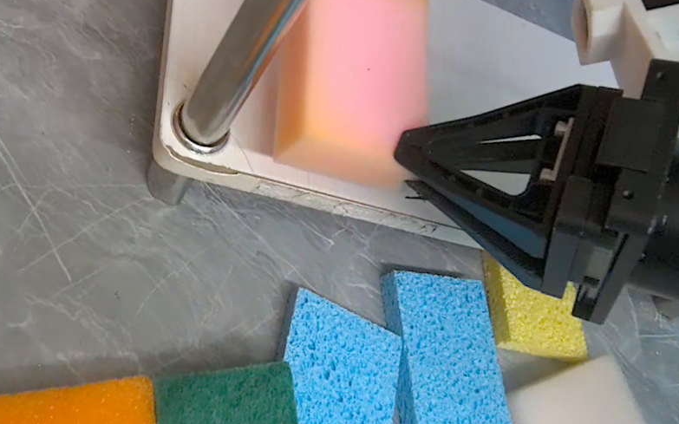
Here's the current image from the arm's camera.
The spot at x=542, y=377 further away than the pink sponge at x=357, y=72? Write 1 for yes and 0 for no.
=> 1
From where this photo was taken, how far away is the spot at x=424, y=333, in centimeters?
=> Approx. 38.2 cm.
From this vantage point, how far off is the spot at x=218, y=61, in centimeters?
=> Approx. 24.5 cm.
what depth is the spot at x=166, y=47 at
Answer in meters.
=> Approx. 0.302 m.
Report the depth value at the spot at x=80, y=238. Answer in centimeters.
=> Approx. 29.8 cm.
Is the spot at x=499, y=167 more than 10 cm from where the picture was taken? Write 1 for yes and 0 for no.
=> 1
